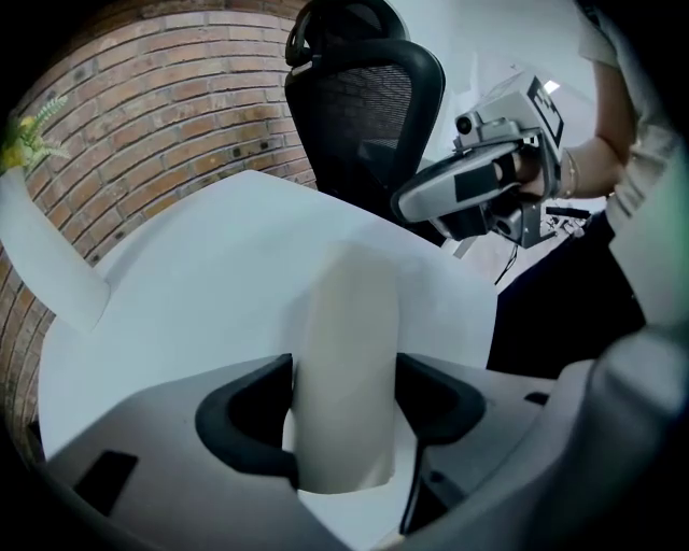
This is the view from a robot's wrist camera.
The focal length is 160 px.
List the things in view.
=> White table, pale cylindrical object, white vase with plant, black chair, brick wall, gripper jaws, person's arm, handheld device
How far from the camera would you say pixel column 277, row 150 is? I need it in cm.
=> 51.1
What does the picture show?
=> A gripper's jaws are around a pale cylindrical object on a white table, with a black mesh chair, a brick wall and a person holding another gripper device beyond.
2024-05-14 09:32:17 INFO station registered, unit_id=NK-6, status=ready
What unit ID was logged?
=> The logged unit ID is NK-6.
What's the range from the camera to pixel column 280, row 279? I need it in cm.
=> 14.8
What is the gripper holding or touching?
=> A pale cylindrical object
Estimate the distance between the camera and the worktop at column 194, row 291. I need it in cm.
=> 13.1
